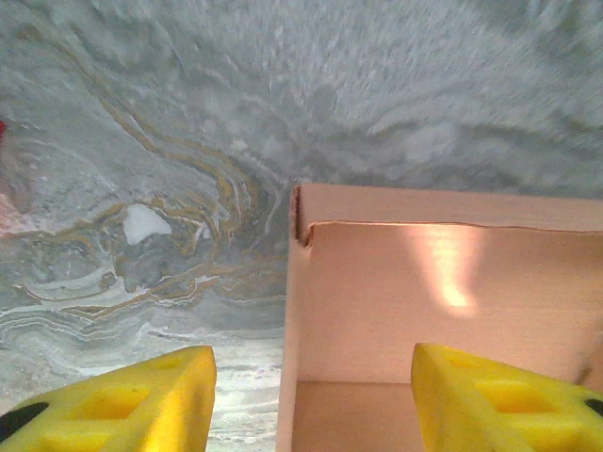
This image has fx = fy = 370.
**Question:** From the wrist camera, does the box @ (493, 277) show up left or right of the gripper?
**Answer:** right

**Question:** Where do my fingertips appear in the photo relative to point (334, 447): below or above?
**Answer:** above

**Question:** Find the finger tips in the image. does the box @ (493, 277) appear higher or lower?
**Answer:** higher

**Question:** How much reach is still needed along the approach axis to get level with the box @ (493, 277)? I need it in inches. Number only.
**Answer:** 2.7

